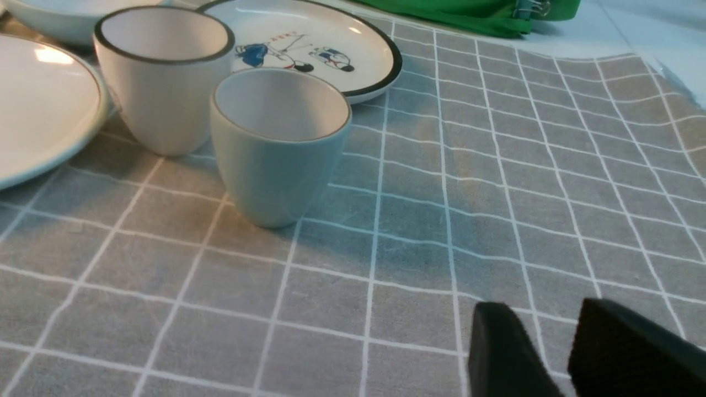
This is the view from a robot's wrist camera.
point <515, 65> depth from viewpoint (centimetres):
54
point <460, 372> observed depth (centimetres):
26
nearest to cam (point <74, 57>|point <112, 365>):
point <112, 365>
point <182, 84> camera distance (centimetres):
28
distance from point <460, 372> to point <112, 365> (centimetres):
16
